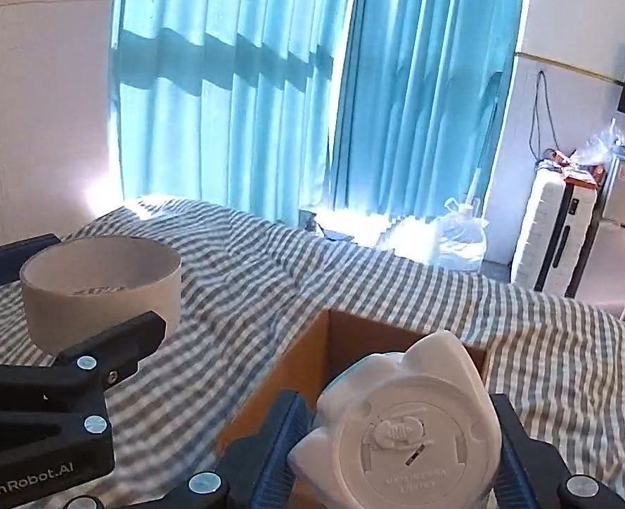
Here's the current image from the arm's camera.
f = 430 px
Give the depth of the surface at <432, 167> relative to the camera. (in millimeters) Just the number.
2375
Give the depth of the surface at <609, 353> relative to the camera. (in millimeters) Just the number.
527
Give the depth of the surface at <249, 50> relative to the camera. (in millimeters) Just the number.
1488
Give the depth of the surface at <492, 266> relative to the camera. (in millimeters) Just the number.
2213
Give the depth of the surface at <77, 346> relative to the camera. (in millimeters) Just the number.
129
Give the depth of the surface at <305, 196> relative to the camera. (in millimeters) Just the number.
2348
